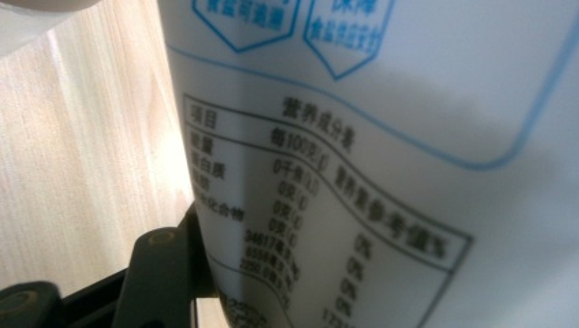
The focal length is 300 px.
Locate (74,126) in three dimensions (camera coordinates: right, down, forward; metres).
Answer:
(-0.104, -0.019, 0.143)

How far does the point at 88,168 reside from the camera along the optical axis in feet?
0.471

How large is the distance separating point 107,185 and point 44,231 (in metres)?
0.036

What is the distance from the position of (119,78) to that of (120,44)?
27 mm

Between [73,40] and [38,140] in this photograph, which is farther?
[73,40]

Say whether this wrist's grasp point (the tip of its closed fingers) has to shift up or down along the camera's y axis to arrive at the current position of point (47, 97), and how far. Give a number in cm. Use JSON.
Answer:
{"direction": "up", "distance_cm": 3.9}

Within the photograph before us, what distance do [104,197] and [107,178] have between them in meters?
0.010

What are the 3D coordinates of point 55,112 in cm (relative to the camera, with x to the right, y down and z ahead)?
(-10.8, -2.4, 13.7)

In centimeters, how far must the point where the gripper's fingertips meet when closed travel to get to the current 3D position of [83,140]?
11.7

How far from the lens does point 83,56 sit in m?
0.159

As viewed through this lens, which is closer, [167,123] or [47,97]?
[47,97]

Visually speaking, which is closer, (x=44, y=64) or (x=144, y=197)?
(x=44, y=64)

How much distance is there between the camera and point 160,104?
202mm

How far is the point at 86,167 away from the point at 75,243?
3.7 cm

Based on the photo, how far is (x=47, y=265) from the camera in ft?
0.384

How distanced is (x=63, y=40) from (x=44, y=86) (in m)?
0.032

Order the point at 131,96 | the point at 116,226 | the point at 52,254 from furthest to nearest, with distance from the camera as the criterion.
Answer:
the point at 131,96
the point at 116,226
the point at 52,254

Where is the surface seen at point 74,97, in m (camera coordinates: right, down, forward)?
(-0.107, -0.034, 0.147)

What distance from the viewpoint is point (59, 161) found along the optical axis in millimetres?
132

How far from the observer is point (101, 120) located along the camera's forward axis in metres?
0.157

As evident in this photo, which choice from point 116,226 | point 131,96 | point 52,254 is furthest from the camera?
point 131,96

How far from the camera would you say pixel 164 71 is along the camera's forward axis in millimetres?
216

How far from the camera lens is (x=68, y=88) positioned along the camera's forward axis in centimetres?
14.6

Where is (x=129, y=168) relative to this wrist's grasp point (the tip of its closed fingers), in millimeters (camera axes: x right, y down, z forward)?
(-98, -6, 52)

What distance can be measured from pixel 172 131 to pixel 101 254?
3.66 inches

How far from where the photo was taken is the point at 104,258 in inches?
5.46
